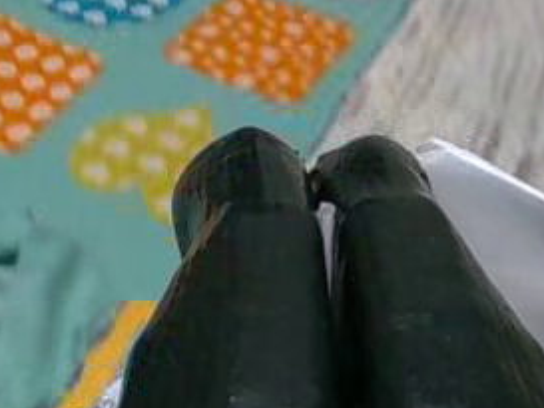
- In this image, which is closer: the point at (78, 381) or the point at (118, 144)? Return JSON.
- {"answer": "point at (78, 381)"}
- Ranking the point at (74, 204) and the point at (134, 361) by distance from the camera, which comes out farther? Return JSON.
- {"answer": "point at (74, 204)"}
- The point at (118, 144) and the point at (170, 6): distance? In millimetres, please. A rough figure will do. Return JSON.
- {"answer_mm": 183}
- So how far away from us is the point at (170, 6) in this picture? In millimetres, please. A rough figure will do. Return JSON.
- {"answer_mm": 733}
- Estimate the distance between the camera and the point at (275, 168). In millimetres, please. A rough figure will do. Return JSON.
- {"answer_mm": 89}
- Can you measure the point at (76, 207) to the point at (74, 204)? In millimetres, please. A rough figure will do. Return JSON.
- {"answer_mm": 4}
